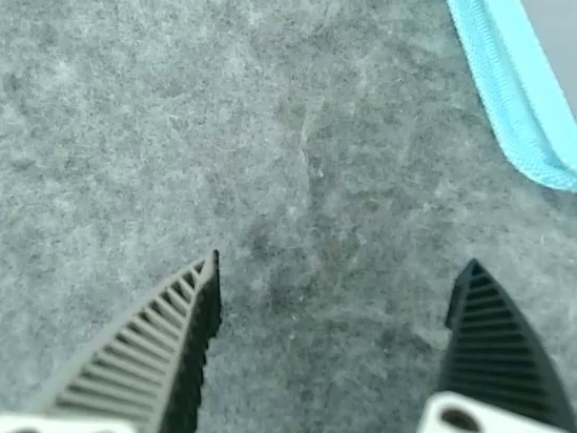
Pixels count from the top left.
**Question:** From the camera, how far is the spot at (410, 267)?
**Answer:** Around 14.4 cm.

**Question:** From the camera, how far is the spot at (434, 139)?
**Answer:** Around 15.1 cm.

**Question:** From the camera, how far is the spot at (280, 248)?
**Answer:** Around 14.3 cm.

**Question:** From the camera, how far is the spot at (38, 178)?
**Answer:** Around 14.4 cm.

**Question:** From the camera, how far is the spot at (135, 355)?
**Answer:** Around 9.0 cm.

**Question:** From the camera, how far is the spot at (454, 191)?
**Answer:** Around 14.9 cm.

